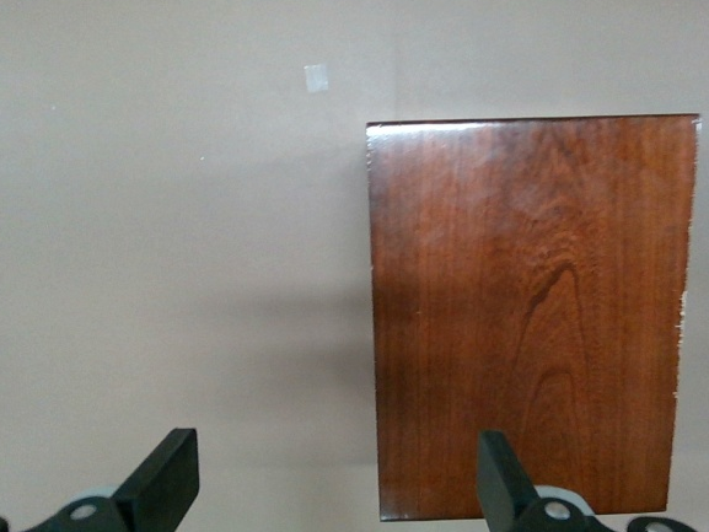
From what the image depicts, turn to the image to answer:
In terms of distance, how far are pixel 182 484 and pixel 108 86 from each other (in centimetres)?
55.4

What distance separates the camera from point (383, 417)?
40.1 cm

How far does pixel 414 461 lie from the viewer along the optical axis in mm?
408

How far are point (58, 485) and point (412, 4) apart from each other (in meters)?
0.765

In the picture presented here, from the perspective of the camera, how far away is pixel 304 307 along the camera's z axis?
601 mm

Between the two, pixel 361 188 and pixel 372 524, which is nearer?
pixel 361 188

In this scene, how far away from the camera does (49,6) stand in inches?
21.52

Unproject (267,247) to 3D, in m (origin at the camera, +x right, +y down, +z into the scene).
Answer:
(-0.107, -0.023, 0.589)

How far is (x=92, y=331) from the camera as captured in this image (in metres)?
0.614

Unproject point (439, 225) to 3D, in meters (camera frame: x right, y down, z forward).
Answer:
(0.067, -0.032, 0.372)

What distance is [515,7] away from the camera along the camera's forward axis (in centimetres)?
53.3

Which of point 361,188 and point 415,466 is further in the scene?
point 361,188

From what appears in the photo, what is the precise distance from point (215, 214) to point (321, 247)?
134mm

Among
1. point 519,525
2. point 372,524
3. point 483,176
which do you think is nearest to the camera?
point 519,525

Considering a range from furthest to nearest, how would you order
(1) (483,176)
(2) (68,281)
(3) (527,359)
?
(2) (68,281) → (3) (527,359) → (1) (483,176)

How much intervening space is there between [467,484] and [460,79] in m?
0.432

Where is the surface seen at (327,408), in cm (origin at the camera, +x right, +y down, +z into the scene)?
(-3.5, 18.6, 62.4)

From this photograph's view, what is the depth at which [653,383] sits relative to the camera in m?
0.391

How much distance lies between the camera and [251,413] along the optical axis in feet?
2.060

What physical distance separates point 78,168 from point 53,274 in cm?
13.7

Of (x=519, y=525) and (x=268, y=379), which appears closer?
(x=519, y=525)

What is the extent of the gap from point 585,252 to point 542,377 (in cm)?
11.0

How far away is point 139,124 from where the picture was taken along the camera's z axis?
0.567m
